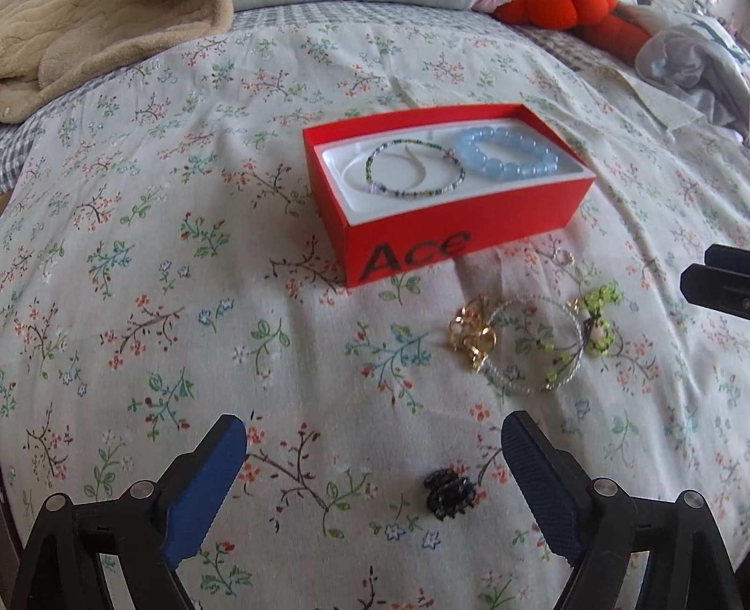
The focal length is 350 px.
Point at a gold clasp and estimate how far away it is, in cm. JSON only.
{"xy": [469, 333], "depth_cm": 19.4}
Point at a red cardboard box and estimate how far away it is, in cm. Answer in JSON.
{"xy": [381, 236], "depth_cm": 17.2}
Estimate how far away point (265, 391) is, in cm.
17.3
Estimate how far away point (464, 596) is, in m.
0.12
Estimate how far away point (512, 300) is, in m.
0.20
